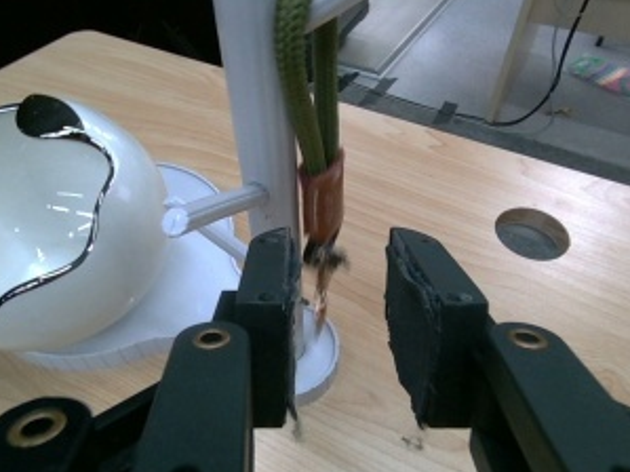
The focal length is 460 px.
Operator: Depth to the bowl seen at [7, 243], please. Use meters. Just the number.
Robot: 0.277
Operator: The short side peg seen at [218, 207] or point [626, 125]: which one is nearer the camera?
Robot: short side peg seen at [218, 207]
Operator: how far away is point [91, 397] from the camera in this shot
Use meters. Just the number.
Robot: 0.247
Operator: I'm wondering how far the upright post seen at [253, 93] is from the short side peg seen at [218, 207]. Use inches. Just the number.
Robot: 1.3
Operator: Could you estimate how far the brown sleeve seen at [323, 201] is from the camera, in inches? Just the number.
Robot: 5.2
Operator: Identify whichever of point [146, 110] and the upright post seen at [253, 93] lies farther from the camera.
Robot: point [146, 110]
